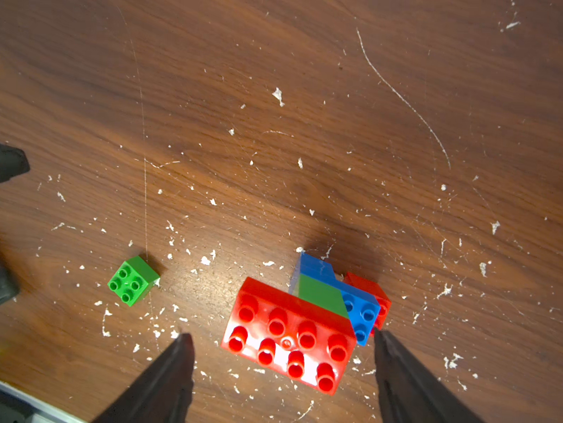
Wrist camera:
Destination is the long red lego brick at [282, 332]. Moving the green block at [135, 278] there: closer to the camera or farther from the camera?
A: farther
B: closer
B
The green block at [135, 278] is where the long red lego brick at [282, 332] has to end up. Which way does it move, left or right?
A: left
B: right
A
